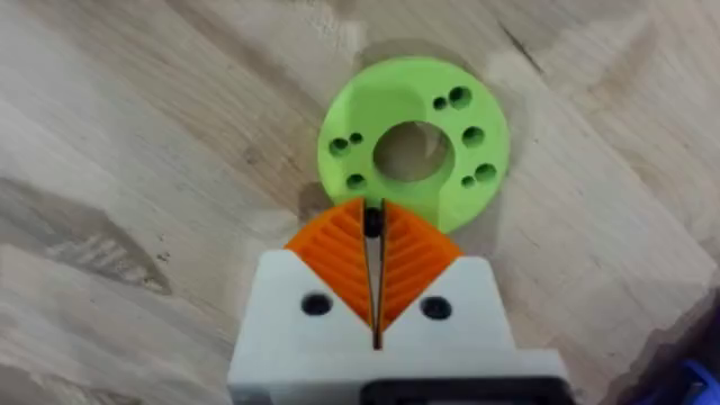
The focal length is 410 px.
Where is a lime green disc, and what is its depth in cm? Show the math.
Location: (411, 89)
Endpoints: (327, 115), (506, 163)
Apparent size = √((506 - 327)² + (163 - 115)²) = 185 px
Physical size ≈ 8.5 cm
Depth = focal length · physical size / apparent size = 410 · 8.5 / 185 = 18.8 cm
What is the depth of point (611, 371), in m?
0.274
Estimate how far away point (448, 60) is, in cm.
19.1
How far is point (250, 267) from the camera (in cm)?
23.9
